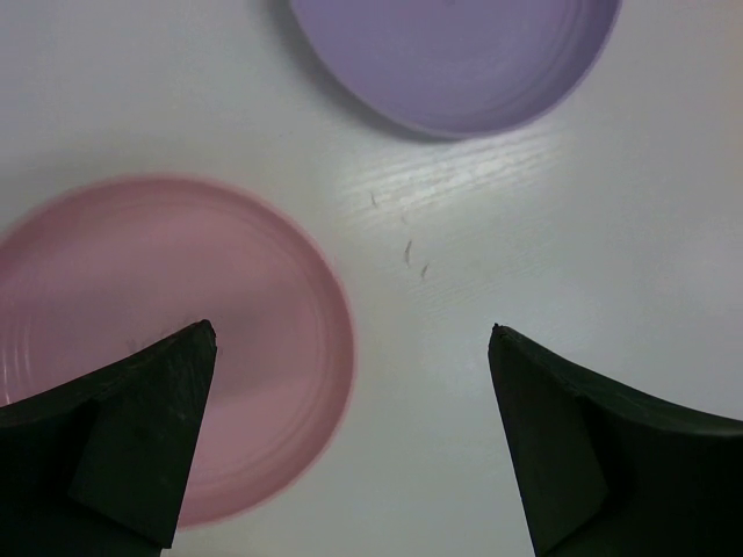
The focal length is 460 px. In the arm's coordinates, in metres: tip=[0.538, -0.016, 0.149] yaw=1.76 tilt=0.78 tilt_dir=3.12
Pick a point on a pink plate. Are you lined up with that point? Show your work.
Pink plate: at (128, 260)
Going straight down, the gripper lands at: (323, 289)
Offset right in the picture ≈ -0.104 m
Offset up in the picture ≈ 0.019 m
Picture right, in the arm's axes = (cos(yaw), sin(yaw)) = (cos(1.76), sin(1.76)) = (-0.188, 0.982)
Picture up, in the arm's axes = (-sin(yaw), cos(yaw)) = (-0.982, -0.188)
Move = offset right × picture right + offset up × picture up = -0.104 × (-0.188, 0.982) + 0.019 × (-0.982, -0.188) = (0.001, -0.106) m
Goal = tip + move = (0.538, -0.016) + (0.001, -0.106) = (0.539, -0.122) m
Distance to move = √(0.001² + (-0.106)²) = 0.106 m
Lined up (within 0.02 m)? 0.106 ≥ 0.02, so no
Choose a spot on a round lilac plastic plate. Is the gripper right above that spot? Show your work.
Round lilac plastic plate: at (453, 69)
Going straight down, the gripper lands at: (323, 289)
Offset right in the picture ≈ 0.078 m
Offset up in the picture ≈ 0.127 m
Picture right, in the arm's axes = (cos(yaw), sin(yaw)) = (cos(1.76), sin(1.76)) = (-0.188, 0.982)
Picture up, in the arm's axes = (-sin(yaw), cos(yaw)) = (-0.982, -0.188)
Move = offset right × picture right + offset up × picture up = 0.078 × (-0.188, 0.982) + 0.127 × (-0.982, -0.188) = (-0.139, 0.053) m
Goal = tip + move = (0.538, -0.016) + (-0.139, 0.053) = (0.399, 0.037) m
Distance to move = √((-0.139)² + 0.053²) = 0.149 m
Lined up (within 0.02 m)? 0.149 ≥ 0.02, so no
